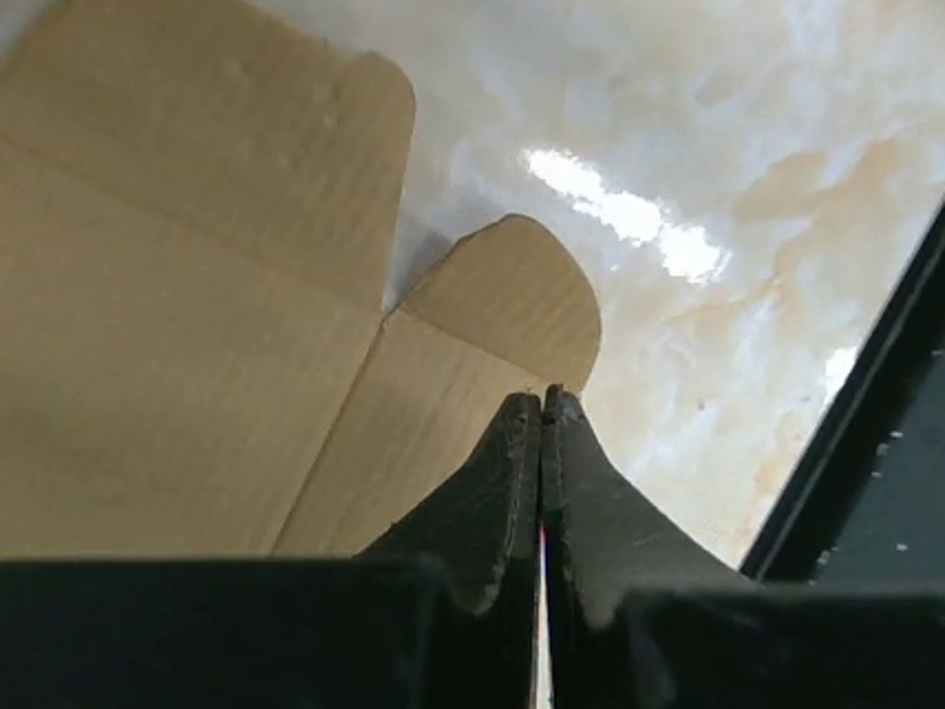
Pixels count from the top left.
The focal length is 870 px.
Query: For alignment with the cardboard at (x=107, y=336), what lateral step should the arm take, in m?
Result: It comes to 0.085 metres left.
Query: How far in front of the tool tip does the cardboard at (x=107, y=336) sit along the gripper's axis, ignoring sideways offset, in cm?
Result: The cardboard at (x=107, y=336): 2.1 centimetres.
